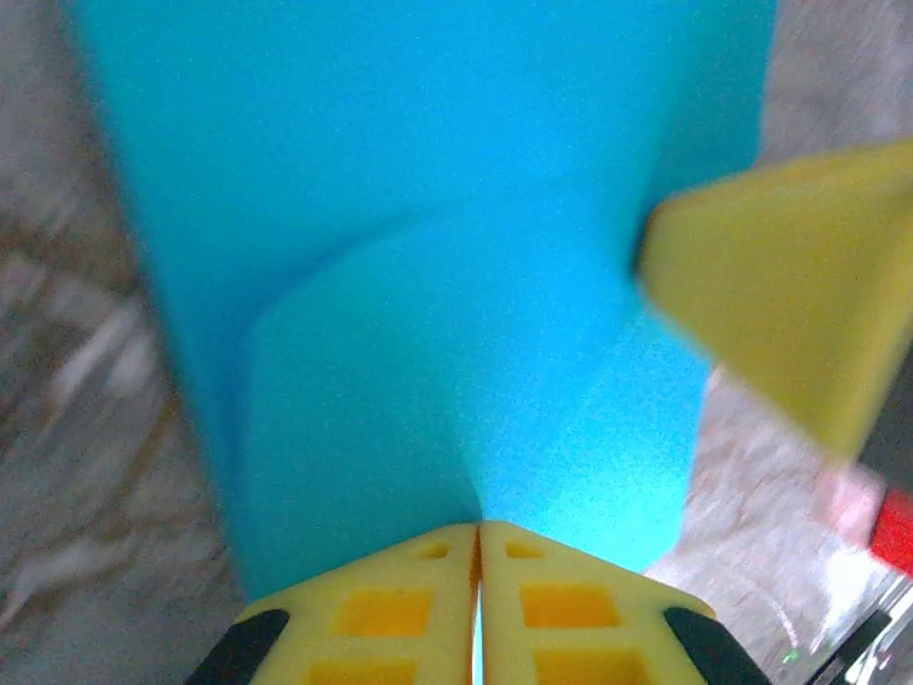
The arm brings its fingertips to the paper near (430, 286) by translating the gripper 0 inches left, 2 inches up and 0 inches back.
